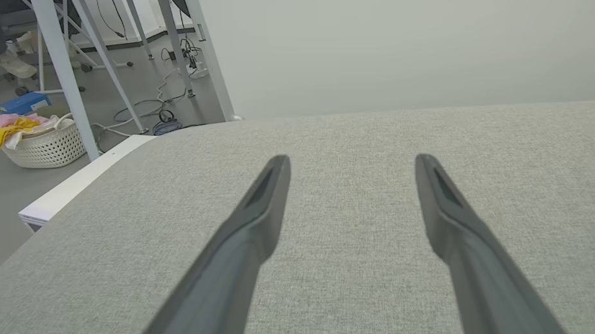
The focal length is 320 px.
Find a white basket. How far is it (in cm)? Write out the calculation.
Position in the image: (47, 150)
Edge pixels: (38, 134), (53, 167)
Apparent size = √((53 − 38)² + (167 − 134)²) = 36 px
Physical size ≈ 12.9 cm
Distance from the camera = focal length × physical size ÷ apparent size = 320 × 12.9 ÷ 36 = 114.7 cm
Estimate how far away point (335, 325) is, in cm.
19.1
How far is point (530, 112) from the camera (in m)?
0.391
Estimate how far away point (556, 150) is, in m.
0.304
